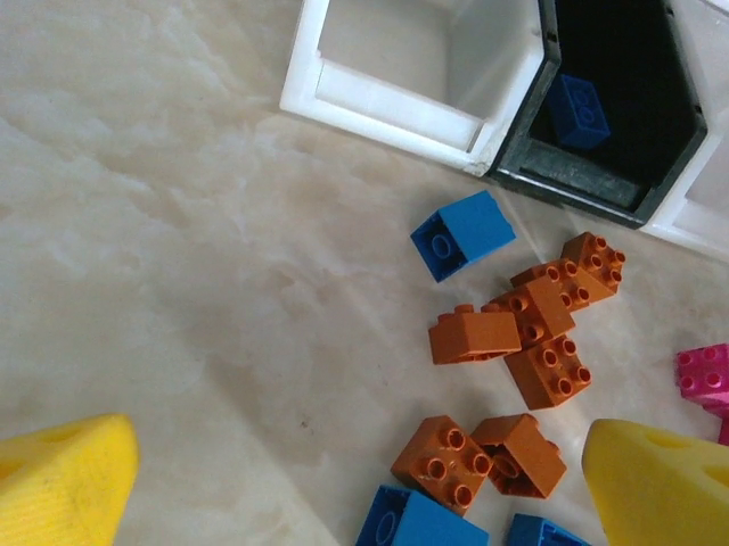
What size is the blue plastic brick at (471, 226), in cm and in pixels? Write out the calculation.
True size ≈ 4.8 cm
Edges: (422, 255), (499, 211)
Apparent size = √((499 − 422)² + (255 − 211)²) = 89 px
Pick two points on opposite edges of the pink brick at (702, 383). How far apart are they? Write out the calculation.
True size ≈ 3.6 cm
Edges: (702, 348), (702, 404)
Apparent size = 404 − 348 = 56 px
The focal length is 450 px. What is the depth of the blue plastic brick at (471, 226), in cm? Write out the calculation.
Distance from the camera = focal length × true size / apparent size = 450 × 4.8 / 89 = 24.3 cm
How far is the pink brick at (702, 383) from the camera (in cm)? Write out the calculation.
Distance from the camera = focal length × true size / apparent size = 450 × 3.6 / 56 = 28.9 cm
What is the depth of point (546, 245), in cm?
29.3
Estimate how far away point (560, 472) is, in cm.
19.9
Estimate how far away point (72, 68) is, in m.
0.216
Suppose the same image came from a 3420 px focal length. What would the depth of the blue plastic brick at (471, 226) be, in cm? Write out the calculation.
Distance from the camera = focal length × true size / apparent size = 3420 × 4.8 / 89 = 184.4 cm
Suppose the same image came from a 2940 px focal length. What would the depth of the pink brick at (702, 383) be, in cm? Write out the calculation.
Distance from the camera = focal length × true size / apparent size = 2940 × 3.6 / 56 = 189.0 cm
